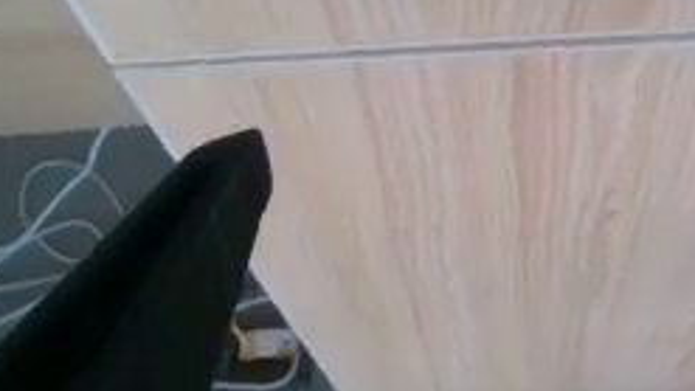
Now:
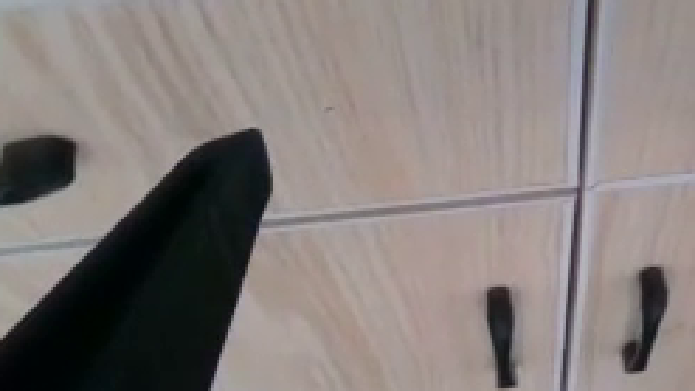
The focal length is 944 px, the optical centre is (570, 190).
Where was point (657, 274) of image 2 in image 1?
out of view
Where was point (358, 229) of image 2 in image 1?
out of view
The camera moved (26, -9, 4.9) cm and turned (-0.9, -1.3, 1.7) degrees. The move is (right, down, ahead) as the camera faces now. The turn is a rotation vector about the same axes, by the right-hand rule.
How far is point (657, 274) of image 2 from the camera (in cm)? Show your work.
In image 1: out of view, so can't triangulate
Depth ≈ 43.0 cm
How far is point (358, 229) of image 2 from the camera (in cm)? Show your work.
In image 1: out of view, so can't triangulate
Depth ≈ 35.7 cm
